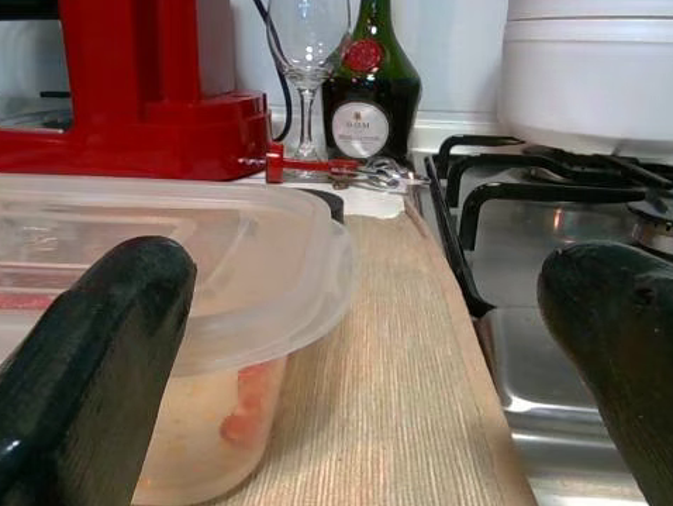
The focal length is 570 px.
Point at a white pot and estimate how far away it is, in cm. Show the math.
Pixel: (645, 89)
Edge pixels: (638, 20), (638, 157)
Apparent size = 157 - 20 = 137 px
True size ≈ 9.2 cm
Depth = focal length · true size / apparent size = 570 · 9.2 / 137 = 38.3 cm
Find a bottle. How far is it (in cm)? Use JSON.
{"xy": [370, 97], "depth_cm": 51.6}
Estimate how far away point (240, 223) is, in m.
0.227
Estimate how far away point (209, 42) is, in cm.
50.9
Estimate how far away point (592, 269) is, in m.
0.088
